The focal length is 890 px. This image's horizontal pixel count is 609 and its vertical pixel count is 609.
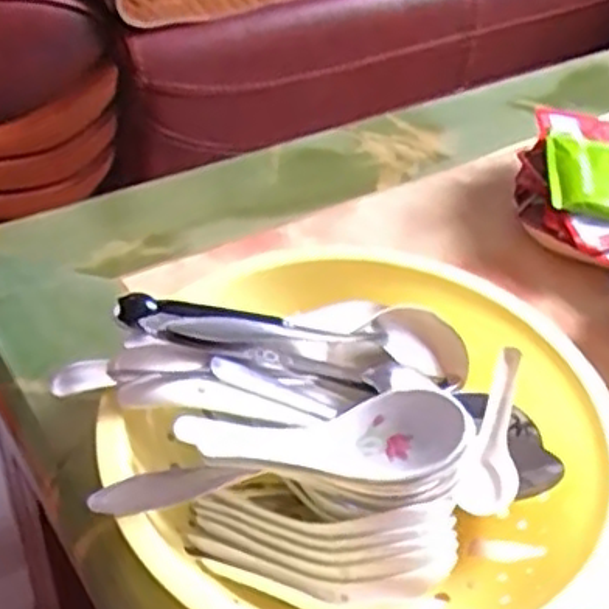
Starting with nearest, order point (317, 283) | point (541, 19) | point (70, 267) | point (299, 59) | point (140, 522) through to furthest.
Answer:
1. point (140, 522)
2. point (317, 283)
3. point (70, 267)
4. point (299, 59)
5. point (541, 19)

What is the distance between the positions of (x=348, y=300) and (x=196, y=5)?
63.7 cm

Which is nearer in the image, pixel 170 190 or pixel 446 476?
pixel 446 476

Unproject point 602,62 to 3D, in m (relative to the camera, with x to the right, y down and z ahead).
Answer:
(0.284, -0.230, 0.865)

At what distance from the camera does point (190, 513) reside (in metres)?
0.44

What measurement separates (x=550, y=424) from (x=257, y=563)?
0.17m

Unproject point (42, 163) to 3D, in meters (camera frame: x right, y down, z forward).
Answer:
(-0.295, -0.158, 1.010)

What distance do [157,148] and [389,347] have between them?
0.66 meters

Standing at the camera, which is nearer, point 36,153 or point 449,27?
point 36,153

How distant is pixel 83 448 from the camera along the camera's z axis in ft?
1.58

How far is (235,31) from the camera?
1.07 metres

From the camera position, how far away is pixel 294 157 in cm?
70.7

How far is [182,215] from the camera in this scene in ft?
2.09

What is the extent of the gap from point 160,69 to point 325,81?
229 mm

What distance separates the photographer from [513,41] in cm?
124.9

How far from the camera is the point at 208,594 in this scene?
0.38 m

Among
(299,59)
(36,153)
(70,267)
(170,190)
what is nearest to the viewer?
(70,267)

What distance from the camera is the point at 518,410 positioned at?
1.576 ft

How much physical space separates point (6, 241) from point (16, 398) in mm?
135

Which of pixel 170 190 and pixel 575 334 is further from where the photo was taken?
pixel 170 190

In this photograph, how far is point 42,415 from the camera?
19.93 inches

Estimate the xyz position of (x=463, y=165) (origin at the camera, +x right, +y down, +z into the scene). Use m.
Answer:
(0.128, -0.111, 0.724)

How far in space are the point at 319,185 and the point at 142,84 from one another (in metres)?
0.41
